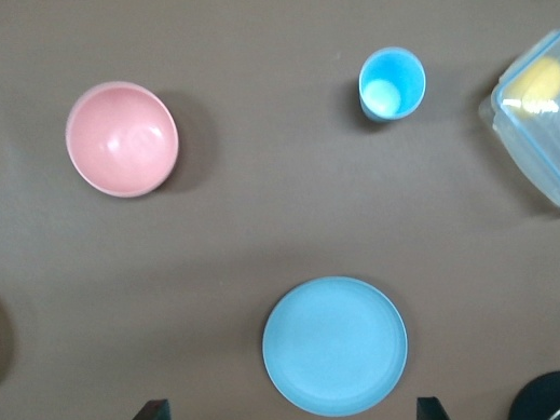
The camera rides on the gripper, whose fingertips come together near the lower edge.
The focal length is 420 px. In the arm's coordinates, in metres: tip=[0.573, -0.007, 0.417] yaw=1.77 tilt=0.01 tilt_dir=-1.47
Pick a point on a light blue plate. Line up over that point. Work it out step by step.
Light blue plate: pixel (336, 334)
Spot straight below the gripper: (316, 260)
Gap right in the image ≈ 0.026 m
Gap up in the image ≈ -0.105 m
Image right, in the arm's axes = (cos(yaw), sin(yaw)) = (cos(1.77), sin(1.77)) = (-0.198, 0.980)
Image up, in the arm's axes = (-sin(yaw), cos(yaw)) = (-0.980, -0.198)
Move = gap right × image right + gap up × image up = 0.026 × (-0.198, 0.980) + (-0.105) × (-0.980, -0.198) = (0.098, 0.046) m
Target = tip + move = (0.573, -0.007) + (0.098, 0.046) = (0.671, 0.039) m
Length of the move = √(0.098² + 0.046²) = 0.108 m
Lined up before the move (within 0.02 m)? 0.108 ≥ 0.02, so no
